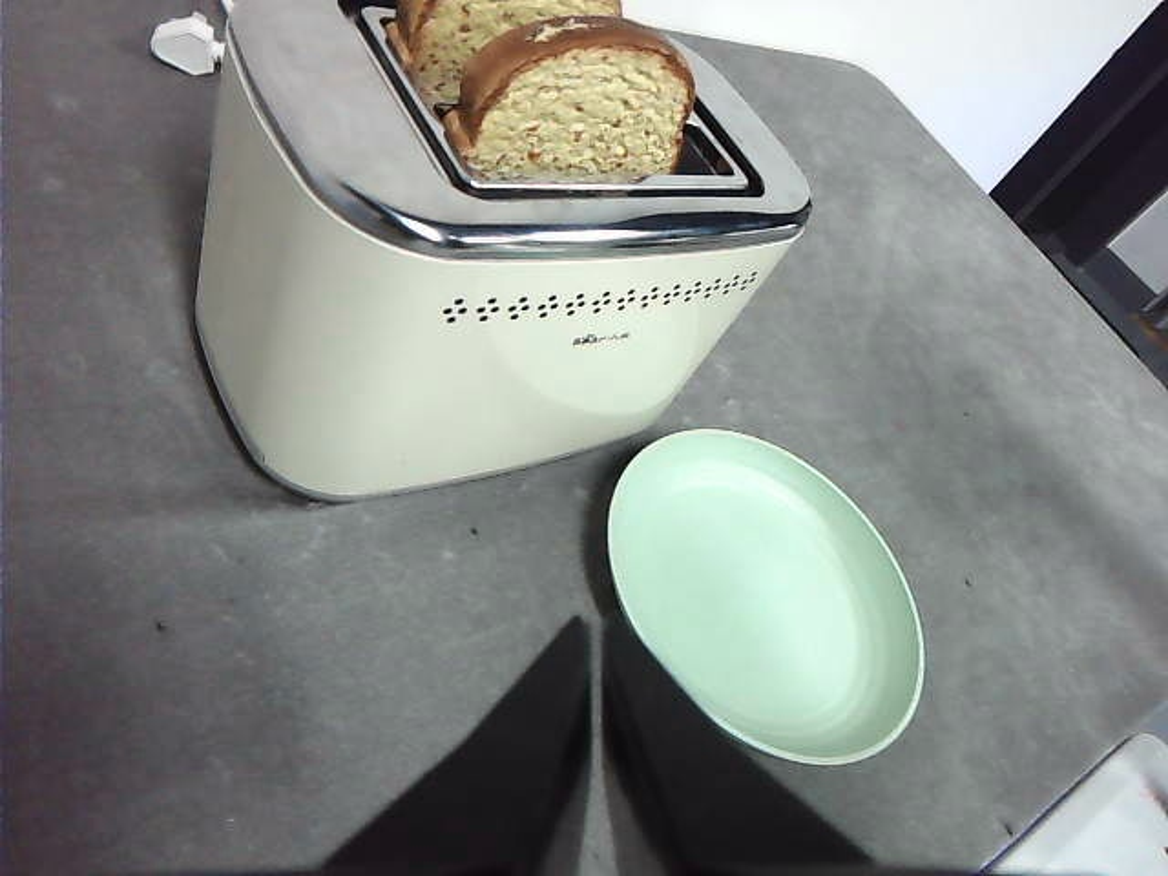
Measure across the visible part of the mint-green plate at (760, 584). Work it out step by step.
Actual size ~ 20.1 cm
Opposite edges: (642, 451), (893, 739)
Apparent size = sqrt((893 - 642)**2 + (739 - 451)**2) = 382 px
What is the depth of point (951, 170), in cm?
105.5
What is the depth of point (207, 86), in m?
0.55
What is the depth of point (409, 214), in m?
0.27
